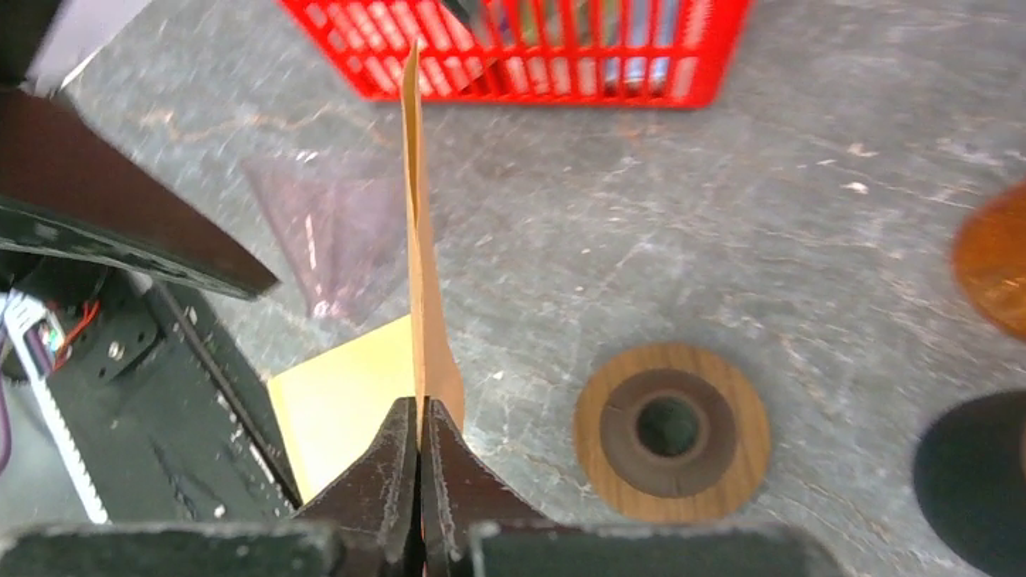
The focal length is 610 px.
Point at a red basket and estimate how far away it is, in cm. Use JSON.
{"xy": [631, 53], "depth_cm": 34.6}
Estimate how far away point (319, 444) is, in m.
0.40
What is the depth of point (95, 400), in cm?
46.1
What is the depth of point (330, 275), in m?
0.44
